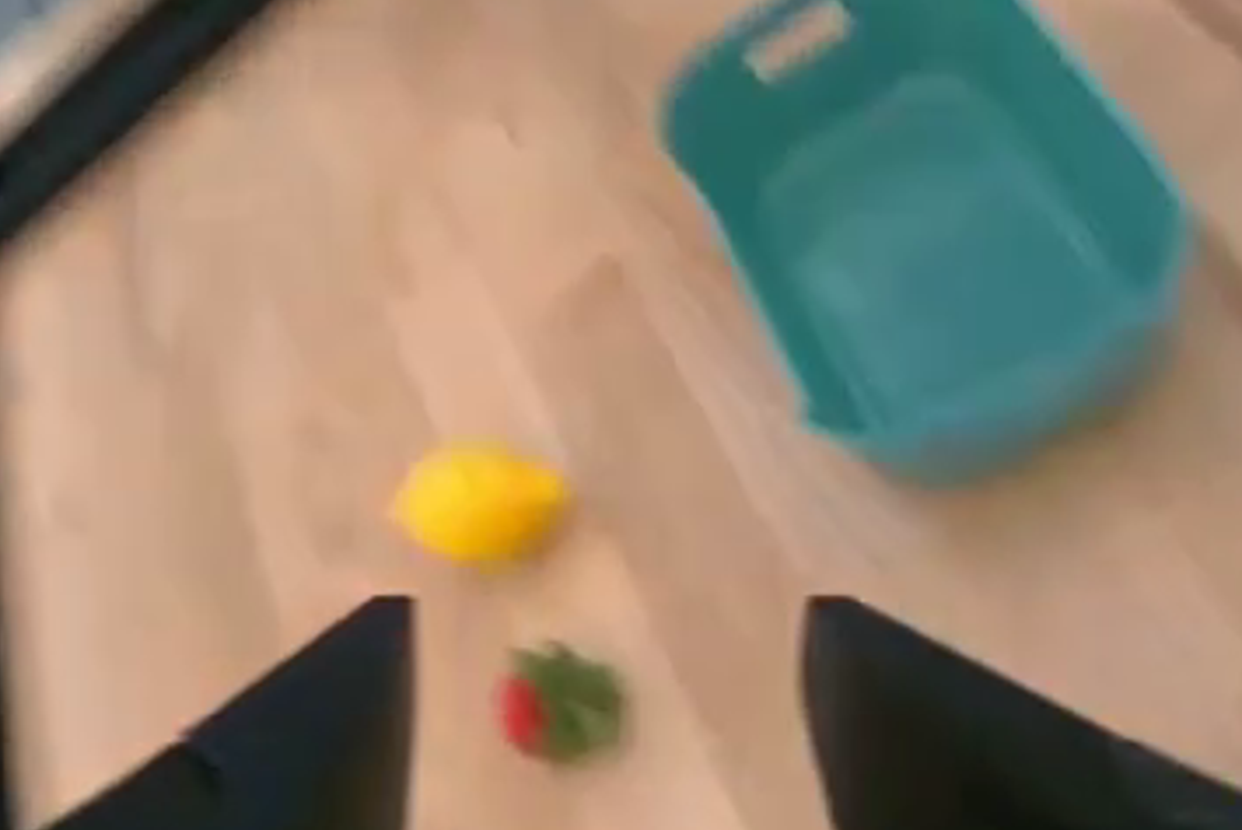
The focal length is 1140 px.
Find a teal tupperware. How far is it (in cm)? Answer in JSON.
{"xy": [921, 169], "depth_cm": 36.2}
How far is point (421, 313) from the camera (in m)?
0.468
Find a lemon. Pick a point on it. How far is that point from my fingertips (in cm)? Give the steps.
Where the fingertips would meet: pixel (620, 657), depth: about 11.0 cm
Lemon: pixel (481, 502), depth: about 37.5 cm
Ahead = object depth - fingertip depth = 37.5 - 11.0 = 26.5 cm
Right of the fingertips: about -2.2 cm
Down from the fingertips: about -0.5 cm
Distance = sqrt(ahead^2 + right^2 + down^2) = sqrt(26.5^2 + (-2.2)^2 + (-0.5)^2) = 26.6 cm
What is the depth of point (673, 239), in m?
0.411
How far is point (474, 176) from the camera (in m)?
0.479
